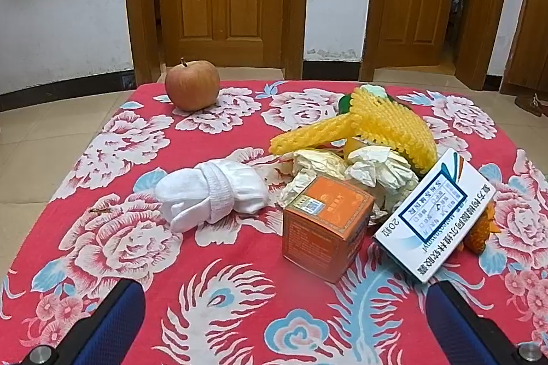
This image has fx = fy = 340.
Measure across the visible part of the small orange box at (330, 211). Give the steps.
Real span ~ 6.7 cm
Edges: (300, 267), (347, 181)
Span in the image = sqrt((347 - 300)**2 + (267 - 181)**2) = 98 px
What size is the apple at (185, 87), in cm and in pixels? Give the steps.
Real span ~ 6.9 cm
Edges: (166, 93), (220, 78)
Span in the image = sqrt((220 - 166)**2 + (93 - 78)**2) = 56 px
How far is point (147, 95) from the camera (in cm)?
45.9
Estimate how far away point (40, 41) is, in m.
1.48
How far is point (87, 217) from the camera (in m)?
0.26
